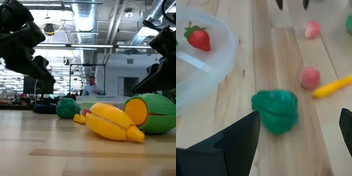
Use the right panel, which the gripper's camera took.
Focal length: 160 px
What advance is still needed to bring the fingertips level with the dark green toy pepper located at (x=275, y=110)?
Around 4.7 centimeters.
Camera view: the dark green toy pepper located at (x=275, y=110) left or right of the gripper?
Left.
